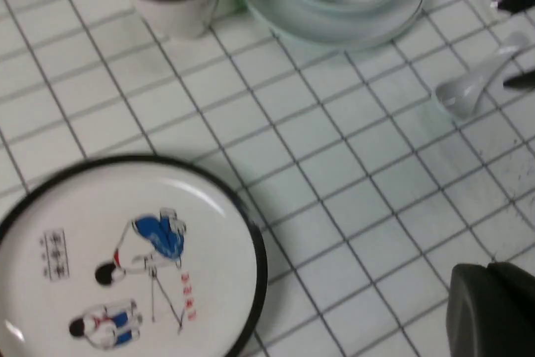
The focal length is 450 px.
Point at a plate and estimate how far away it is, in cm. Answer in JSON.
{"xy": [358, 30], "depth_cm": 40.7}
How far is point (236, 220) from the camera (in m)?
0.332
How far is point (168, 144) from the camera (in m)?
0.362
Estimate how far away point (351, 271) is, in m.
0.346
